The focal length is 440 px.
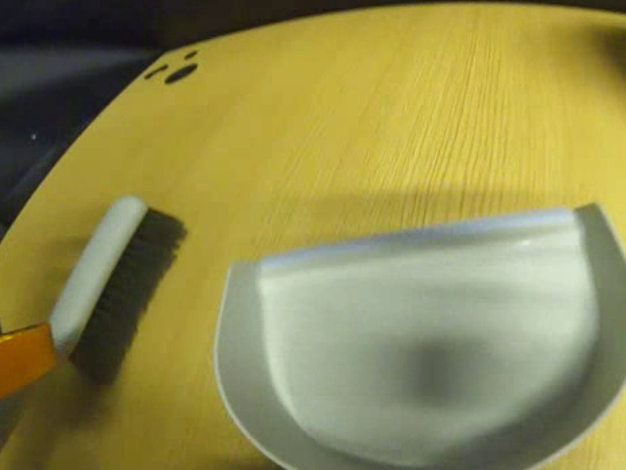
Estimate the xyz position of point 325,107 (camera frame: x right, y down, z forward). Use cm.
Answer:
(0.7, -12.6, 36.0)

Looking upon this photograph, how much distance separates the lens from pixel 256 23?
576 millimetres

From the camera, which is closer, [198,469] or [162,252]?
[198,469]

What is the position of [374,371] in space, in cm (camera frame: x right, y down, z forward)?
(2.8, 7.1, 18.8)

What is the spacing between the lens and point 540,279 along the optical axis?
180 mm

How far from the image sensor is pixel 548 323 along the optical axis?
168mm

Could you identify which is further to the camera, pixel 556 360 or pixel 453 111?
pixel 453 111

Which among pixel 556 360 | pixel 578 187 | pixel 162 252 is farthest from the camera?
pixel 162 252

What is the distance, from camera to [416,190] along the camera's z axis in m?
0.263

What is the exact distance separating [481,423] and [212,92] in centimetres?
46.0

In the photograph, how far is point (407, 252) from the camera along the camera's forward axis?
20.8cm

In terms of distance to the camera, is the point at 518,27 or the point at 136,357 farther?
the point at 518,27

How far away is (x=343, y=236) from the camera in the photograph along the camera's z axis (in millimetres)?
260

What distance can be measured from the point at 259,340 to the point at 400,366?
0.073 meters

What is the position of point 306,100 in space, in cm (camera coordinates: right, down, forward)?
(-1.0, -14.0, 37.8)

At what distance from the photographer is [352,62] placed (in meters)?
0.401

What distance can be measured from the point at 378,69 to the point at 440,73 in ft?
0.201

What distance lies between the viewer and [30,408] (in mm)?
275

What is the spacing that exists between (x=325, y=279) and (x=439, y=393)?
8.8 centimetres

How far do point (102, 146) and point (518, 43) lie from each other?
49.0 centimetres

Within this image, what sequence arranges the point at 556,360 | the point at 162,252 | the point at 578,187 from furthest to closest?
the point at 162,252 → the point at 578,187 → the point at 556,360

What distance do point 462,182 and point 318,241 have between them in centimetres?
9.8

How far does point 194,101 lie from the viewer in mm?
470
